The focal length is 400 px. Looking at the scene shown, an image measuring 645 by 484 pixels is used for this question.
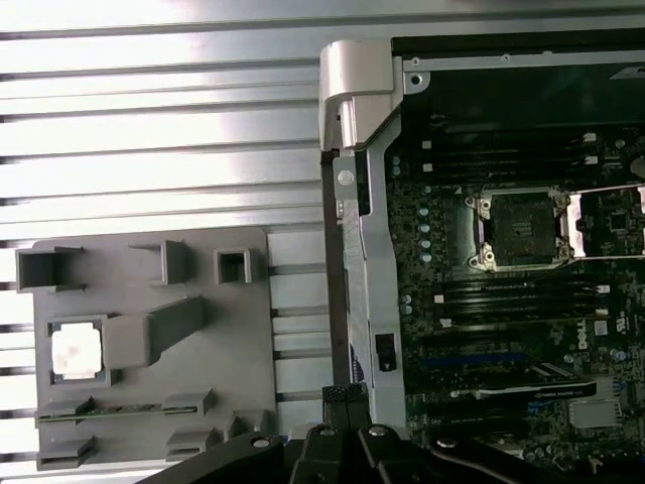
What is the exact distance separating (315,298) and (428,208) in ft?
0.438

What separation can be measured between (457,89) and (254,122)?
201mm

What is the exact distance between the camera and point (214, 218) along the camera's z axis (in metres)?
0.379

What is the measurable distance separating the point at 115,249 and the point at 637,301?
1.595ft

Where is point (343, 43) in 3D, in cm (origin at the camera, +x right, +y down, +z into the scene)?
(1.2, -10.9, 21.4)

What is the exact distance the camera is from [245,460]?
0.095 m

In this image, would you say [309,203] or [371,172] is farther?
[309,203]

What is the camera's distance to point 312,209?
1.252ft

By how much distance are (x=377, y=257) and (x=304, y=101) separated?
231mm

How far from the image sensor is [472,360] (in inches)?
13.88

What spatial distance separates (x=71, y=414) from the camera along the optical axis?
34.3cm

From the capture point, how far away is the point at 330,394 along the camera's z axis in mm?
160

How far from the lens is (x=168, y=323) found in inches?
11.04

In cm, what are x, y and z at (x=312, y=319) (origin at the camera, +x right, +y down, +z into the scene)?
(-0.7, 6.9, 37.8)

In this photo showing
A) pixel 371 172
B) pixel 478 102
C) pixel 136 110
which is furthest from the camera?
pixel 136 110

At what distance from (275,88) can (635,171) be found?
1.126 feet

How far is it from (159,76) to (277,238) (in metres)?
0.194

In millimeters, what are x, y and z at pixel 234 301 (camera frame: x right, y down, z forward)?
(-80, 52, 372)

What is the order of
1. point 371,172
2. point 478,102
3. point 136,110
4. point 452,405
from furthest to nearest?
point 136,110
point 452,405
point 478,102
point 371,172

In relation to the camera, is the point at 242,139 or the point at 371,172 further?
the point at 242,139

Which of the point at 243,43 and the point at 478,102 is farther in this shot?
the point at 243,43

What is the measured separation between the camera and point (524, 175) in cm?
36.3

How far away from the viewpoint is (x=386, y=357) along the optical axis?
0.687 feet
